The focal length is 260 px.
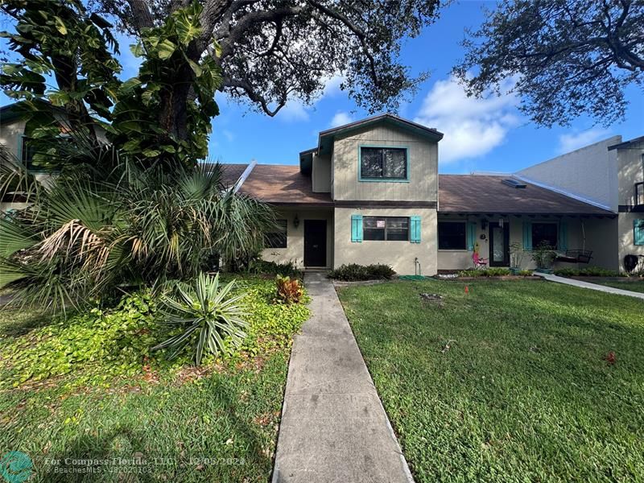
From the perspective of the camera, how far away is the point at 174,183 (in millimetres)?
4777

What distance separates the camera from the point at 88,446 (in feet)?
7.23

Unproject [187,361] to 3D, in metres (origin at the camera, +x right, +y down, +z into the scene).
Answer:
(-1.83, 1.62, 3.50)

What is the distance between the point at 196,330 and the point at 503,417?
12.4 ft

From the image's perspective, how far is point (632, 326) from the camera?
16.4 ft

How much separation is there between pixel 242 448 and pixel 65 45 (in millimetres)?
6846

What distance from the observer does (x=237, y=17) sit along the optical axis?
1011 centimetres

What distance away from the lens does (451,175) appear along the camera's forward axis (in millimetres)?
16938

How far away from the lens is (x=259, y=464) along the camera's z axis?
6.73 ft

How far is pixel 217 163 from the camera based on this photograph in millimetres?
5133

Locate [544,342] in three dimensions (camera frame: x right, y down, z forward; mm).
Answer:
(3708, 1683, 4305)

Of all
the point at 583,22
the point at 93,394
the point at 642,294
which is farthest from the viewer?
the point at 583,22

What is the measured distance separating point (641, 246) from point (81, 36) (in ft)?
65.6

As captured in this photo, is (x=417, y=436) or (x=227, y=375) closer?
(x=417, y=436)

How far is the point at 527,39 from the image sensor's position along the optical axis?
11.5m

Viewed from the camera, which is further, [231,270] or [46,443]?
[231,270]

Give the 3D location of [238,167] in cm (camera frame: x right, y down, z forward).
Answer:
(-496, -439, 1538)

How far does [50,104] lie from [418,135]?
424 inches

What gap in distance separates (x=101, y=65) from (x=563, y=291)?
1283cm

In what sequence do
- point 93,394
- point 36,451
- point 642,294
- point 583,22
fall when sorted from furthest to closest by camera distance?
point 583,22 > point 642,294 > point 93,394 > point 36,451

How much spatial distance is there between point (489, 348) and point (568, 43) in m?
15.0

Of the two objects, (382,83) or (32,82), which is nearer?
(32,82)

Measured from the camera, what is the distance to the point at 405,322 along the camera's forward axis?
517cm
